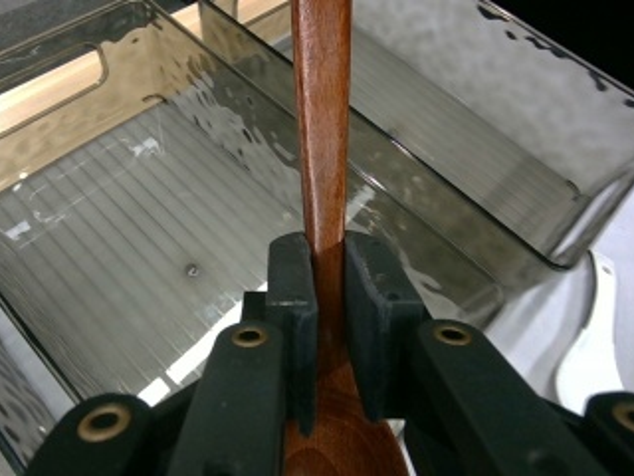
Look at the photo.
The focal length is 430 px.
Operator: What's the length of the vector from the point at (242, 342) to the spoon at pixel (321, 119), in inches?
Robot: 2.0 in
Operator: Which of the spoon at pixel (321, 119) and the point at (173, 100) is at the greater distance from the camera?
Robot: The point at (173, 100)
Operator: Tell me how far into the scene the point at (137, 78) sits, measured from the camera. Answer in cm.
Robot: 28.4 cm
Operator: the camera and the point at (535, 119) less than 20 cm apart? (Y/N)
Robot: N
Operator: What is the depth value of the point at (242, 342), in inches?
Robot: 2.6 in
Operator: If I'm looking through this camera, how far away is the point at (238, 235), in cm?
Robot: 26.6 cm
